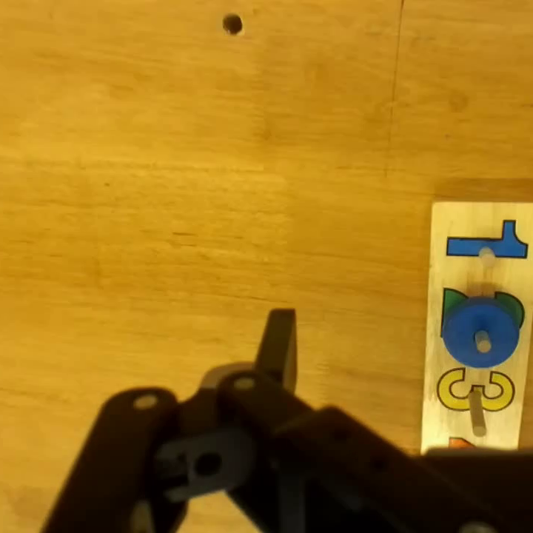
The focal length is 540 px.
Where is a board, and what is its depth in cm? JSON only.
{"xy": [485, 232], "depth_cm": 27.9}
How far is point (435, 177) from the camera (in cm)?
27.8
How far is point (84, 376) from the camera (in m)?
0.35
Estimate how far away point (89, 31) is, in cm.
27.8
